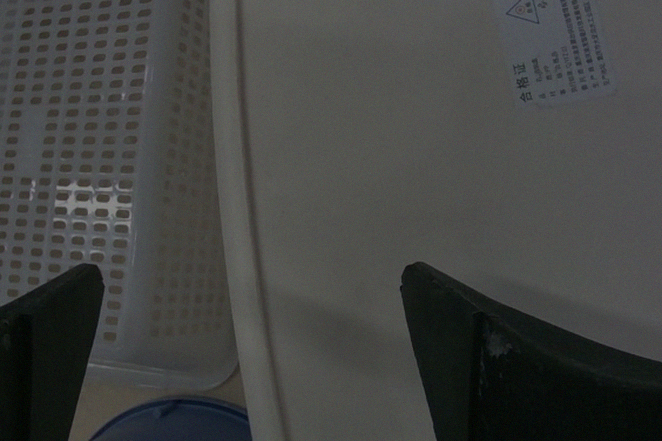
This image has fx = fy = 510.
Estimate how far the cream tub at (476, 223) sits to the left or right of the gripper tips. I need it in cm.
Close to 7.9cm to the right.
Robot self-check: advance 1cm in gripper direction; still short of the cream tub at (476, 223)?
Yes.
